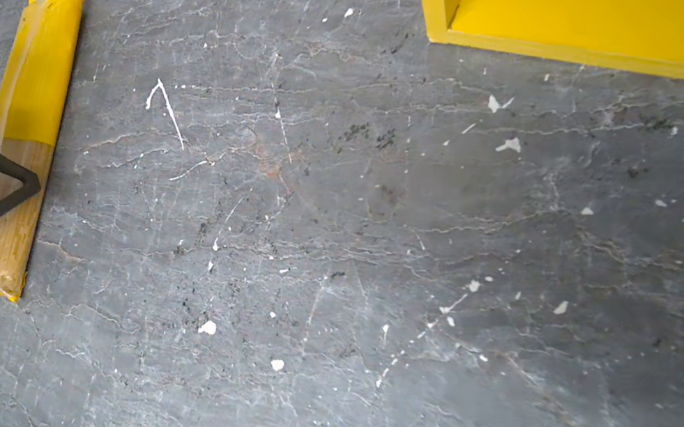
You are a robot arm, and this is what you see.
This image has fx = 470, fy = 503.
> 10 inches — is point (317, 17) closer than that to the camera?
No.
> Has point (535, 100) got more than 20 inches of space between it and the camera?
No.
> Tell me the distance from the viewpoint to point (319, 99). (Unit: inches)
The camera is separated from point (319, 99) by 12.3 inches.
> Compare the depth of point (173, 14) and point (647, 3). Which is farther?
Between point (173, 14) and point (647, 3), the one lying at greater depth is point (173, 14).
> Determine the distance from point (501, 43) to point (314, 54). (Unit: inches)
The Euclidean distance from point (501, 43) to point (314, 54) measures 4.4 inches.
> Find the distance between point (314, 54) and the camera. (Unit: inches)
The depth of point (314, 54) is 12.8 inches.
> Point (647, 3) is how far from point (535, 100), in inches?
The real-world distance between point (535, 100) and point (647, 3) is approximately 2.3 inches.
